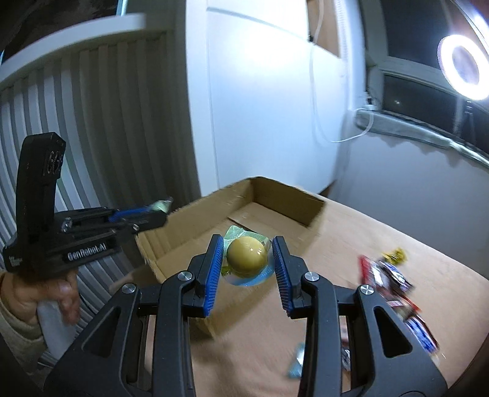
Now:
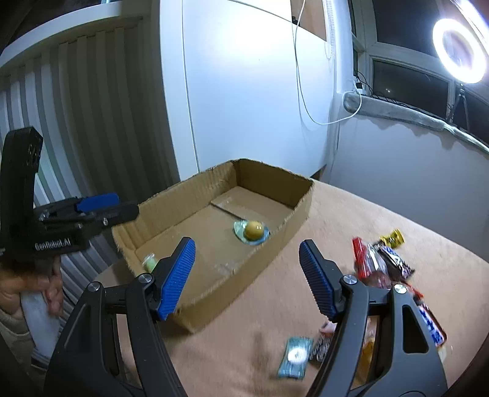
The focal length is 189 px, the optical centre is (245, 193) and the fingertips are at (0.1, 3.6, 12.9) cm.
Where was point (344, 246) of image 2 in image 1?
[350, 262]
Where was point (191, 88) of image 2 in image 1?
[215, 105]
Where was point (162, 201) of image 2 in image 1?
[183, 215]
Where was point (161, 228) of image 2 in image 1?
[182, 241]
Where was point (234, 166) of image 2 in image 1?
[252, 183]
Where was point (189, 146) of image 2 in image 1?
[211, 162]
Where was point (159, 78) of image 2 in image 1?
[185, 92]
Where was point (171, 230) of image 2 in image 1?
[191, 242]
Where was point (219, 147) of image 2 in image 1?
[238, 164]
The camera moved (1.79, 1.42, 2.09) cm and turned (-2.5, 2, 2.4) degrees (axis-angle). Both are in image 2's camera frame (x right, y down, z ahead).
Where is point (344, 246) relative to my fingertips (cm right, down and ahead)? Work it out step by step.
In image 1: (350, 262)
Lens distortion: too large to triangulate
Depth ≈ 23.6 cm
Right of the camera ≈ 14.3 cm
Down from the camera ≈ 7.6 cm
From the fingertips = (right, down, depth) − fingertips = (14.3, 7.6, 23.6) − (0.1, 3.6, 12.9) = (14.2, 4.0, 10.7) cm
Between the fingers? no
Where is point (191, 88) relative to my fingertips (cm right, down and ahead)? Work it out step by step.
In image 1: (215, 105)
Lens distortion: too large to triangulate
Depth ≈ 24.2 cm
Right of the camera ≈ -8.0 cm
Down from the camera ≈ -15.7 cm
From the fingertips = (right, down, depth) − fingertips = (-8.0, -15.7, 24.2) − (0.1, 3.6, 12.9) = (-8.1, -19.3, 11.3) cm
Between the fingers? no
